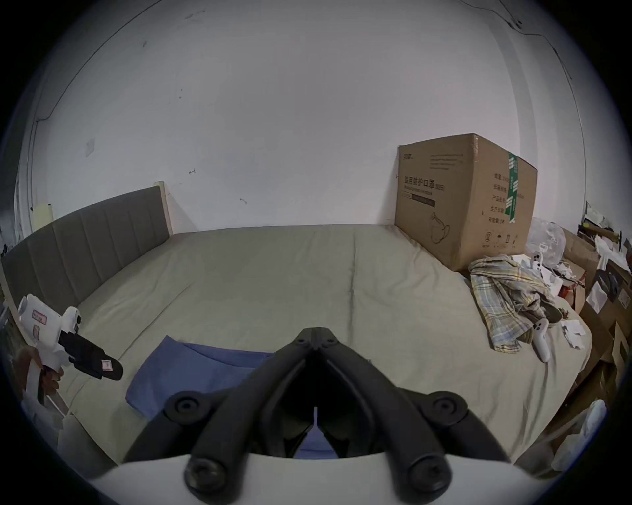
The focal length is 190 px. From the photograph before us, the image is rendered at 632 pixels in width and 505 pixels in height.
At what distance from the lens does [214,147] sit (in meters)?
0.881

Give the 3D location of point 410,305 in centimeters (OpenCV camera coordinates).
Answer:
(23.9, 13.4, 42.3)

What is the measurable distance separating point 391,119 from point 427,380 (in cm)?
118.9

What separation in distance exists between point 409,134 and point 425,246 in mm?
687

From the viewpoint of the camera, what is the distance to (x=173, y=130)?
79.5 centimetres

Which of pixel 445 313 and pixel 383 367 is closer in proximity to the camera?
pixel 383 367

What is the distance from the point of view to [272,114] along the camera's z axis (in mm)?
831

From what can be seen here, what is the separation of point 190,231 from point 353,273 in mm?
1109

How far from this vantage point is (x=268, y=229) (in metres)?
1.013

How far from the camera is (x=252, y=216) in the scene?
3.503 ft

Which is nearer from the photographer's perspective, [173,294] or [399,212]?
[173,294]

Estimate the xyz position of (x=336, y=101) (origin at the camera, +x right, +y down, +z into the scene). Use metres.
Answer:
(0.116, -0.835, 0.808)

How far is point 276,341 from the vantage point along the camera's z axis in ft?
1.107

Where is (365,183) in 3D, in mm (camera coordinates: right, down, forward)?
(287, -402, 1011)

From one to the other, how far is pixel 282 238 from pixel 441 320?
729mm

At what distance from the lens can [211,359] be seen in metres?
0.270

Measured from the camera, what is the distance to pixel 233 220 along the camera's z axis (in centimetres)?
107.1

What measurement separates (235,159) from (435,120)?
1.251m

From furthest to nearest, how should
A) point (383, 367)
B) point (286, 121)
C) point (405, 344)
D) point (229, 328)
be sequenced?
1. point (286, 121)
2. point (229, 328)
3. point (405, 344)
4. point (383, 367)

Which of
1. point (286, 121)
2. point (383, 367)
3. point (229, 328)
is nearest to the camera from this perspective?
point (383, 367)

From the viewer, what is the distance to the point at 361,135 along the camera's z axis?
0.894 meters

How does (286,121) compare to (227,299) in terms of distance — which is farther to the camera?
(286,121)

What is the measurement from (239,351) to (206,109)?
1253mm
